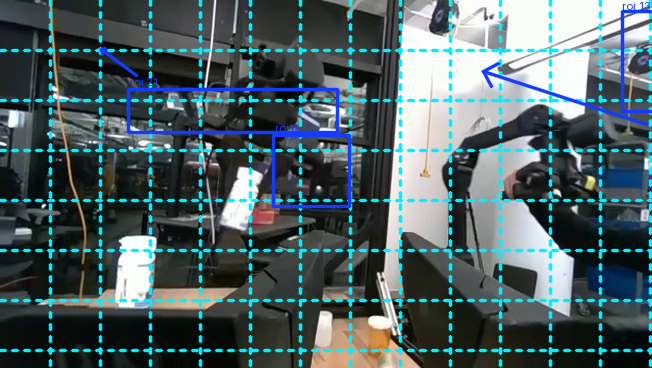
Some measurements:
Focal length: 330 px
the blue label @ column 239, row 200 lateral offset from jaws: Left: 0.13 metres.
